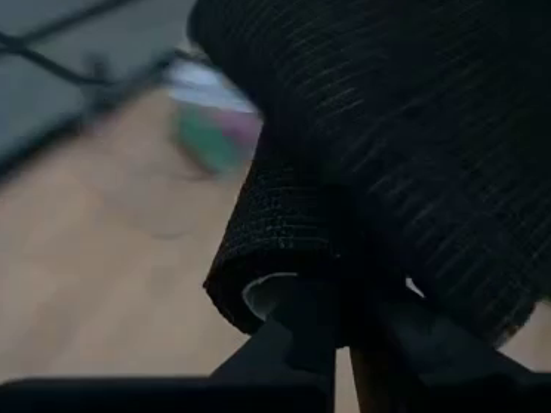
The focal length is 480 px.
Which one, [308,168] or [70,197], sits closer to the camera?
[308,168]

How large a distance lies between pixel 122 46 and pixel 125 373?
215.0 cm

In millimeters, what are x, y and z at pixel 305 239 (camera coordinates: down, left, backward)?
(6, -6, -94)

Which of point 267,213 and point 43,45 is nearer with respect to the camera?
point 267,213

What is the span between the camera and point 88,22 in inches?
91.22

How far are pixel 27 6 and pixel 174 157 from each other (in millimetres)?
2097

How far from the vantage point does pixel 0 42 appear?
199.3 centimetres

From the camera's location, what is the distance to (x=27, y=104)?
1.795 meters

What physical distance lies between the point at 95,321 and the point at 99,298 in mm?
25

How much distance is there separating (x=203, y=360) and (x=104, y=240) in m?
0.163

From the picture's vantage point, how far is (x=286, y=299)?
8.0 cm

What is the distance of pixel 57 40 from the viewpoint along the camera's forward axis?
2123mm

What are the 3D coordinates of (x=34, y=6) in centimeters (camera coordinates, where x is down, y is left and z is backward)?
(-93.3, 112.1, -224.7)

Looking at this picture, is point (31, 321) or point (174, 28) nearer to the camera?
point (31, 321)

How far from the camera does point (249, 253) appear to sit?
0.315ft

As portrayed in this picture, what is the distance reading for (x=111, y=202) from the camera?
542 millimetres

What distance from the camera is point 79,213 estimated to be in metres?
0.518
